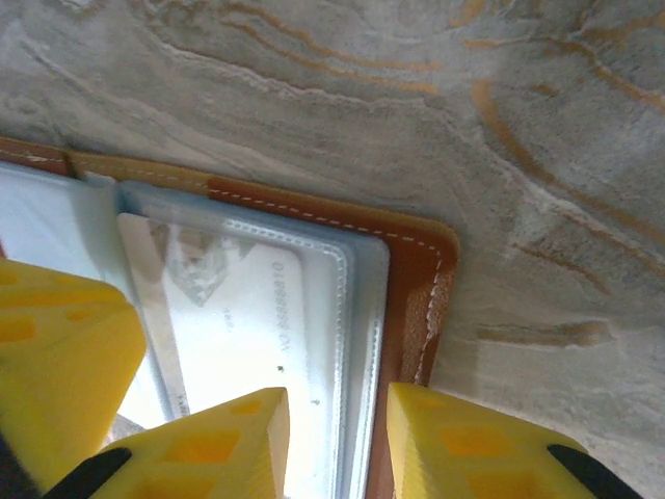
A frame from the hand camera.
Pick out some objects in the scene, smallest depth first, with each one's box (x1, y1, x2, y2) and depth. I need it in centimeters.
brown leather card holder: [0, 138, 458, 499], 8.0 cm
white plastic card: [123, 182, 389, 499], 9.8 cm
white plastic card: [118, 202, 351, 499], 9.9 cm

